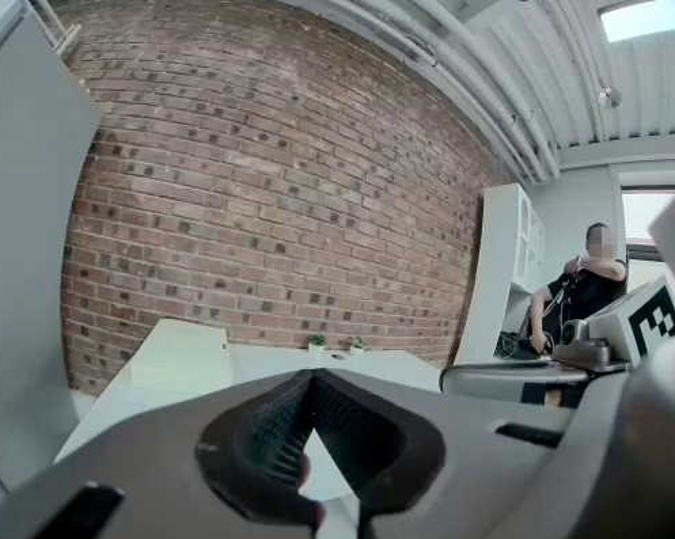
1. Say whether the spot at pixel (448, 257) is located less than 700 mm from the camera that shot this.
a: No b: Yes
a
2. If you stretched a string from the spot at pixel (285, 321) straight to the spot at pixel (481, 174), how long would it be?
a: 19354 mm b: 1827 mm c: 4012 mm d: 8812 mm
b
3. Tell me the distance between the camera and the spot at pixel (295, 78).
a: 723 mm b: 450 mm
a
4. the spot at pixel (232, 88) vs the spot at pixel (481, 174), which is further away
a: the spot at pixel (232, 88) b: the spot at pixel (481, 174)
b
